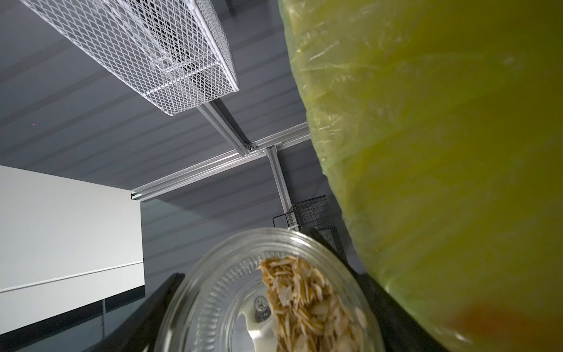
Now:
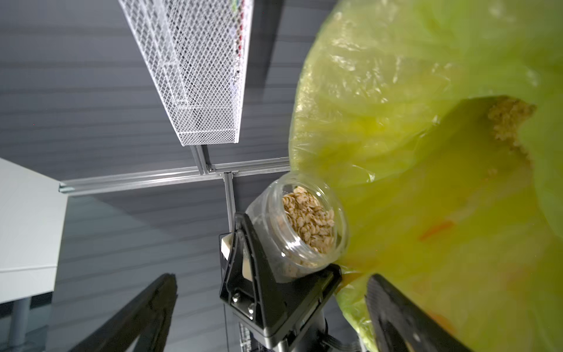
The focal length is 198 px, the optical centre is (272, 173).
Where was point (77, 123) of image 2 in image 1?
[102, 130]
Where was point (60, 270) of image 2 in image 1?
[145, 266]
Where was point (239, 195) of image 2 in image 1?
[287, 170]
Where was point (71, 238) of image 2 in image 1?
[149, 238]
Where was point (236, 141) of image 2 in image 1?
[235, 87]
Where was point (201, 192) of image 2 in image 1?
[247, 175]
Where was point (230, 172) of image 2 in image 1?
[273, 146]
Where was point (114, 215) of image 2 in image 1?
[176, 212]
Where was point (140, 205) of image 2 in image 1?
[195, 200]
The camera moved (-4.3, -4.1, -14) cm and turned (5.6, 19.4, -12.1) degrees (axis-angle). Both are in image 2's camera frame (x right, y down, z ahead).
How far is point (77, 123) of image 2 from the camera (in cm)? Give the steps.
In image 1: (102, 130)
Lens distortion: small
Without the rotation = (102, 130) rotated by (-5.6, -19.4, 12.1) degrees = (-39, 75)
Shift in x = -39 − 77 = -116 px
Pixels from centre = -39 − 272 = -311 px
Depth = (focal length × move right − pixels from centre × move ahead) ÷ shift = (198 × (-4.3) − (-311) × (-14)) ÷ (-116) = (-851.4 − 4354) ÷ (-116) = -5205.4 ÷ (-116) = 44.9 cm
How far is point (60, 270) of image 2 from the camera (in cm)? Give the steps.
In image 1: (145, 266)
Lens distortion: small, but non-square pixels can throw off triangulation
Estimated depth ≈ 61.1 cm
